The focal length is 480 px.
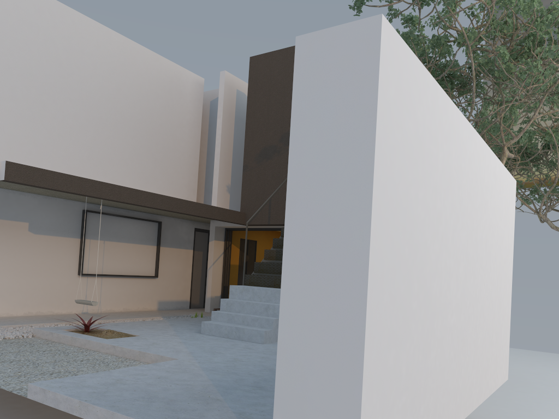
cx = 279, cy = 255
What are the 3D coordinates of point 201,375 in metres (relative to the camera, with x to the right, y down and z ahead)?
(-0.71, 1.11, 4.42)

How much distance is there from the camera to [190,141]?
466 inches

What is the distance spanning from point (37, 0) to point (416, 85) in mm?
8547

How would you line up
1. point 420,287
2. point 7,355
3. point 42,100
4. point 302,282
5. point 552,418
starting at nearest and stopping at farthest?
point 302,282, point 420,287, point 7,355, point 552,418, point 42,100

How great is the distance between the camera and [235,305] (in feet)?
24.2

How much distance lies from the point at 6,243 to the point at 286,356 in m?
7.51

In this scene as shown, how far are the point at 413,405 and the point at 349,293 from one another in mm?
1002

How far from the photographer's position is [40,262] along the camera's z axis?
28.8ft

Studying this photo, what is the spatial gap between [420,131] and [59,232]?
26.2 ft

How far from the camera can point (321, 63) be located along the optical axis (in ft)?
8.07

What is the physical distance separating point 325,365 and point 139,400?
1764 millimetres

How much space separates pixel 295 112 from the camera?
8.30ft

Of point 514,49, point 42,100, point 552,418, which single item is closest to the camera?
point 552,418

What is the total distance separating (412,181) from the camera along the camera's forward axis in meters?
2.72

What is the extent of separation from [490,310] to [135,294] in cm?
787

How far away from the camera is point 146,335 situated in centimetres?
672

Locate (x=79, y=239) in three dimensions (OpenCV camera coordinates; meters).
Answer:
(-3.90, -0.30, 9.41)

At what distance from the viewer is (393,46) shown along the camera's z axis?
242 cm

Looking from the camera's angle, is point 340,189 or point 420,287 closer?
point 340,189

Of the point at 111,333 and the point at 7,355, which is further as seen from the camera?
the point at 111,333

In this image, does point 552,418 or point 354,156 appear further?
point 552,418

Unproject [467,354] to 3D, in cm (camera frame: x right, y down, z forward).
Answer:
(154, 82, 394)

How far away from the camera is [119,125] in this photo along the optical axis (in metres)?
10.1
